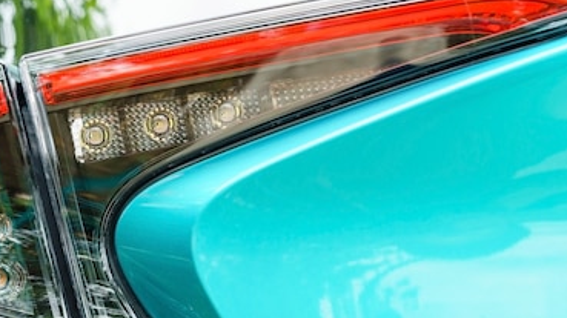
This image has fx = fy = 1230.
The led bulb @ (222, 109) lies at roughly 600 mm from the camera.
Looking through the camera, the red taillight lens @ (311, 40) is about 594 mm away.
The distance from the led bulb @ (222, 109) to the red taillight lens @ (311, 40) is 54 mm.
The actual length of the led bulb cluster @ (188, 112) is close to 152 mm.
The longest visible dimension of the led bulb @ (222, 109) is 35 mm.
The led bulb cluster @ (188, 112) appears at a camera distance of 602 mm.
